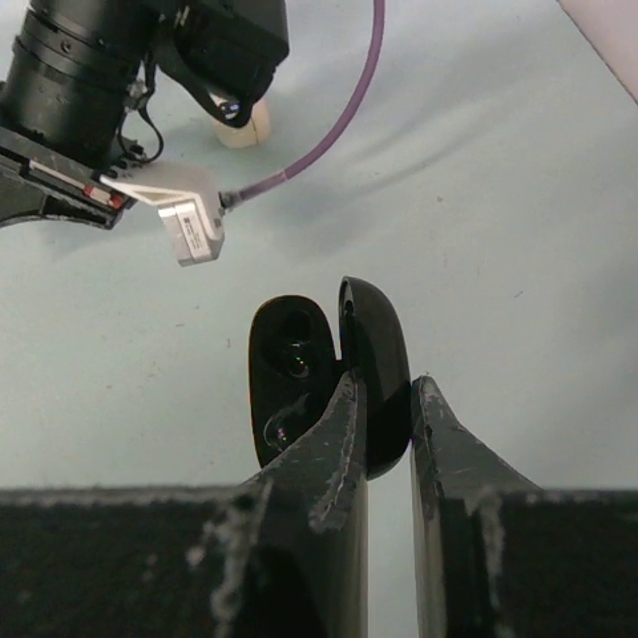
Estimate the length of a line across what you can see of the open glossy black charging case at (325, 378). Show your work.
True span ≈ 4.5 cm
Opposite edges: (250, 378), (410, 378)
Span in the image = 410 - 250 = 160 px
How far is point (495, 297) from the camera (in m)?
0.473
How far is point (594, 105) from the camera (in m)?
0.561
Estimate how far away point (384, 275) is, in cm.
45.9
